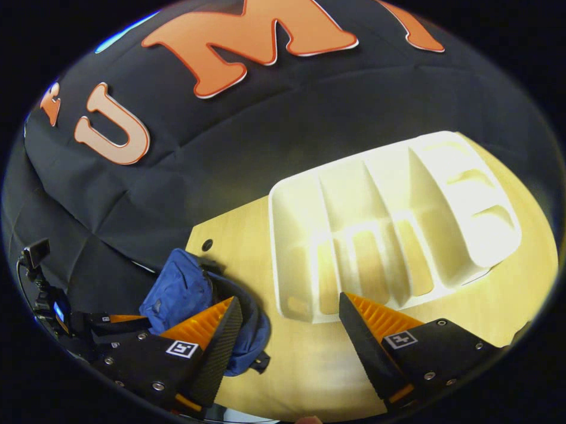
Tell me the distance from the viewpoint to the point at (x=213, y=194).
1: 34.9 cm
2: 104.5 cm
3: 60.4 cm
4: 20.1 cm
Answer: 3
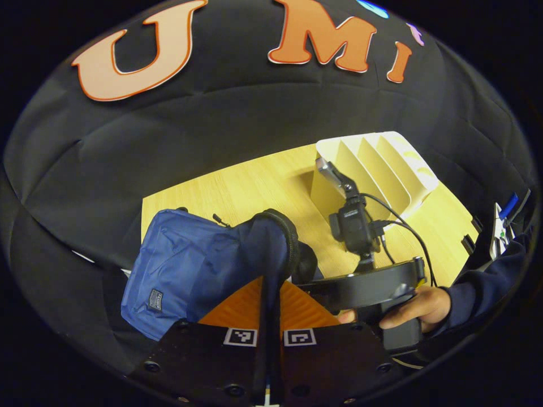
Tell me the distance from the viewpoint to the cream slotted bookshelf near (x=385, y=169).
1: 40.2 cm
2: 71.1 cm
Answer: 1
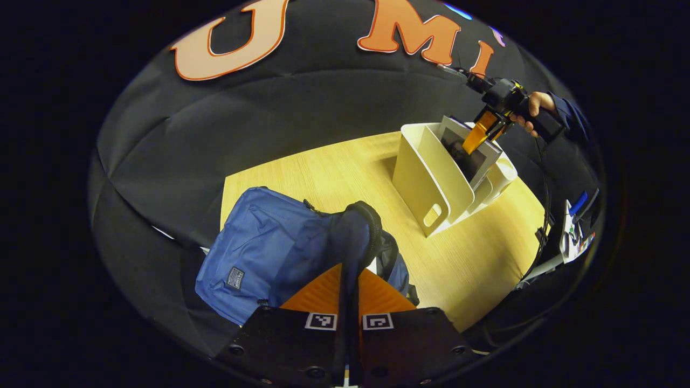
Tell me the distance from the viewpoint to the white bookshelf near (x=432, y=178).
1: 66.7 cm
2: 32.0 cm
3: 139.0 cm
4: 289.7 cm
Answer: 2
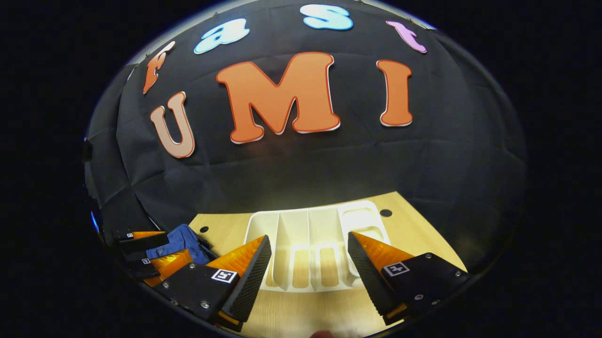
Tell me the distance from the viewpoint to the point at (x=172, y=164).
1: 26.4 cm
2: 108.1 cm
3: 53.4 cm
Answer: 3
